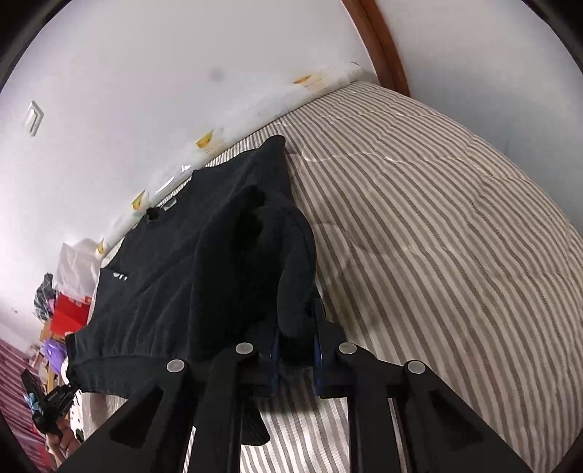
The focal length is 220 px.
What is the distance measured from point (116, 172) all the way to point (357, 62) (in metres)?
0.656

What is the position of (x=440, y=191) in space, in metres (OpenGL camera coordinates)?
(0.135, 0.052, -0.173)

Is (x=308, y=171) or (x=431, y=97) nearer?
(x=308, y=171)

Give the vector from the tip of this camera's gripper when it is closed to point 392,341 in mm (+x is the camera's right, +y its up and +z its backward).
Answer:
(65, -27, -4)

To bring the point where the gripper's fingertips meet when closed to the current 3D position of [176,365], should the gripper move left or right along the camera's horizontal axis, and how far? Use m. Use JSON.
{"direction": "left", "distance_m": 0.044}

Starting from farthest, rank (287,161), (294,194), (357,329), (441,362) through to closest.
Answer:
(287,161) → (294,194) → (357,329) → (441,362)

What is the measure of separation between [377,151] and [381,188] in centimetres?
6.4

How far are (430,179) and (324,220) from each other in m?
0.117

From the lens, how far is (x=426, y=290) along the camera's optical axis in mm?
140

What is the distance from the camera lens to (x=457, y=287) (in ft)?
0.422

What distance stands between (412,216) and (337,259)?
7.7cm

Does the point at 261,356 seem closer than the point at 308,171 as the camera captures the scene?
Yes

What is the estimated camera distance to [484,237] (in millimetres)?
133

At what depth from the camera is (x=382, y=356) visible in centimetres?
13.1

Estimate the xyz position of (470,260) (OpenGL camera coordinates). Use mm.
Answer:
(133, -10, -132)

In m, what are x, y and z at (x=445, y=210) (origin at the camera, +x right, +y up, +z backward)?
(0.131, 0.032, -0.162)

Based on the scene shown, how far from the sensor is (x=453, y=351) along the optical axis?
4.27 inches

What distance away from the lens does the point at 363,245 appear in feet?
0.600

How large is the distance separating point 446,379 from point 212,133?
542 mm

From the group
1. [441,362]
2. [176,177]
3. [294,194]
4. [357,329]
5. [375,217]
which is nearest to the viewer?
[441,362]

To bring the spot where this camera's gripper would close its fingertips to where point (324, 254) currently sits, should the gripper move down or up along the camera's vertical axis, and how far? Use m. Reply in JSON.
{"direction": "up", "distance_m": 0.030}

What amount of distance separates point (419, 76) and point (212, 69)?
434 millimetres

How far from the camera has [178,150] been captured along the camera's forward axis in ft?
1.469

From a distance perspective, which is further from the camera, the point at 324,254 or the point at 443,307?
the point at 324,254

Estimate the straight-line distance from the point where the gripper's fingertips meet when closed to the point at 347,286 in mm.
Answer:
58

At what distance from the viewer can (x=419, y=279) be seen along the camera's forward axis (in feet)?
0.479

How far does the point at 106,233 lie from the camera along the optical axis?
0.526 m
